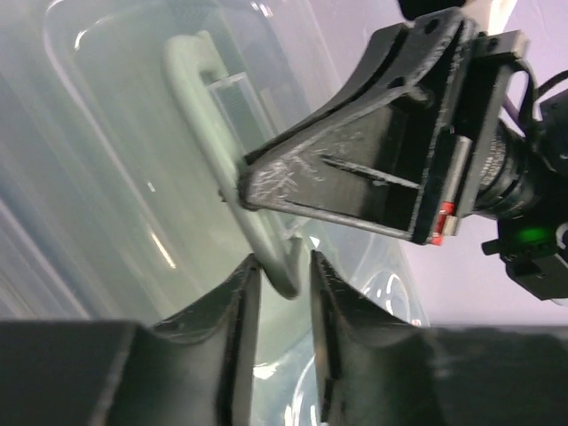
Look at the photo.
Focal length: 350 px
Checking: how far is point (438, 334) from point (44, 401) (inches)? Digits only.
1.4
point (421, 228) vs point (532, 113), which is further away
point (532, 113)
Check which of point (438, 334) and point (187, 110) is farther from the camera.
point (187, 110)
Estimate how far from the lens point (359, 322) is. In inches, please. Digits only.
3.0
How distant is point (421, 228) from point (437, 111) (inches)? Digits only.
2.0
From the camera's point of view, is point (44, 401) or point (437, 111) farther away?
point (437, 111)
